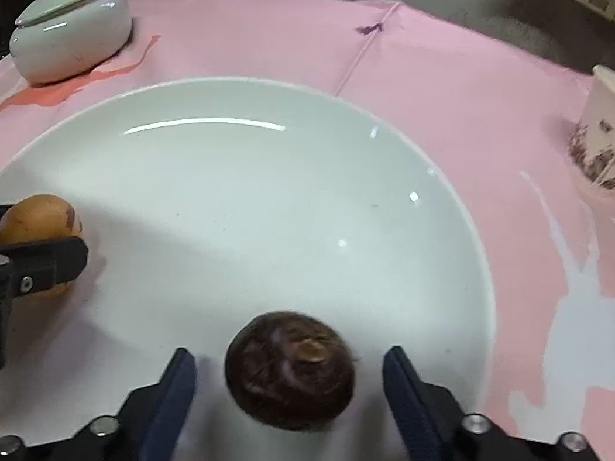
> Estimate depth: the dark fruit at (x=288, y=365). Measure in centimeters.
10.9
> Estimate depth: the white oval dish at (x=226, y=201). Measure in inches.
7.0
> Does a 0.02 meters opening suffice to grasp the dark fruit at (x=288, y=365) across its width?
No.
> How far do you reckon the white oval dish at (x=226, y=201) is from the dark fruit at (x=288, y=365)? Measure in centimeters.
9.8
